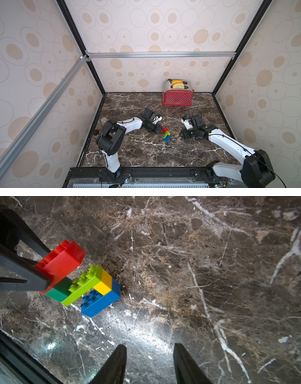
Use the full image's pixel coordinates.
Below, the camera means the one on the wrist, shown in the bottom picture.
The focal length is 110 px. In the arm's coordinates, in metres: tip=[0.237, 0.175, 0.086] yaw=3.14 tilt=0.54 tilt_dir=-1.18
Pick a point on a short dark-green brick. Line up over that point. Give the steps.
Short dark-green brick: pixel (58, 292)
Spot straight below the gripper: (161, 324)
Offset right in the picture: about -0.120 m
Offset up in the picture: about 0.049 m
Picture right, in the arm's axes = (cos(yaw), sin(yaw)) = (cos(3.14), sin(3.14)) = (-1.000, 0.002)
Picture up, in the arm's axes = (-sin(yaw), cos(yaw)) = (-0.002, -1.000)
Move = offset right * picture right + offset up * picture up = -0.120 * (-1.000, 0.002) + 0.049 * (-0.002, -1.000) = (0.120, -0.049) m
Goal = tip + move = (0.237, 0.175) + (0.120, -0.049) = (0.357, 0.126) m
Distance to move = sqrt(0.120^2 + (-0.049)^2) = 0.130 m
Already lined up (within 0.02 m)? 0.130 >= 0.02, so no
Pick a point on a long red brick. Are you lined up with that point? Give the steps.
Long red brick: pixel (63, 261)
Spot straight below the gripper: (161, 324)
Offset right in the picture: about -0.096 m
Offset up in the picture: about 0.080 m
Picture right, in the arm's axes = (cos(yaw), sin(yaw)) = (cos(3.14), sin(3.14)) = (-1.000, 0.002)
Picture up, in the arm's axes = (-sin(yaw), cos(yaw)) = (-0.002, -1.000)
Move = offset right * picture right + offset up * picture up = -0.096 * (-1.000, 0.002) + 0.080 * (-0.002, -1.000) = (0.096, -0.080) m
Goal = tip + move = (0.237, 0.175) + (0.096, -0.080) = (0.333, 0.095) m
Distance to move = sqrt(0.096^2 + (-0.080)^2) = 0.125 m
Lined up (within 0.02 m)? 0.125 >= 0.02, so no
